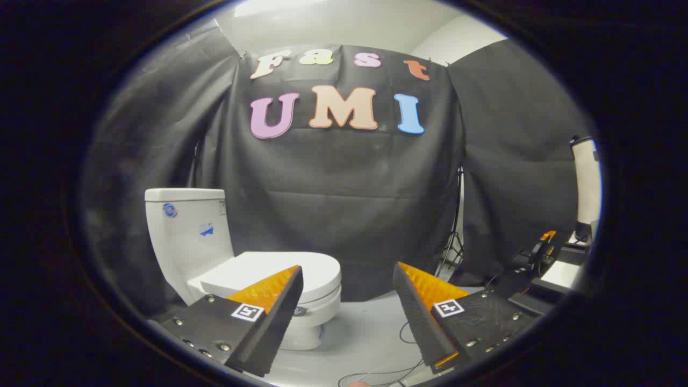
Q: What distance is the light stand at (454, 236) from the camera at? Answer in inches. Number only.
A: 40.4
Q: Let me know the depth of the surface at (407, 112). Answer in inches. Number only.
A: 33.9
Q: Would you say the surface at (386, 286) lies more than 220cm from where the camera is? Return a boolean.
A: false
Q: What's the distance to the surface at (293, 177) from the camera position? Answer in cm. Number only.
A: 85.0
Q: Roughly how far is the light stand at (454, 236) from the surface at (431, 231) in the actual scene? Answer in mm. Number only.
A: 262
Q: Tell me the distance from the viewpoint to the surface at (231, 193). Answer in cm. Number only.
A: 83.3
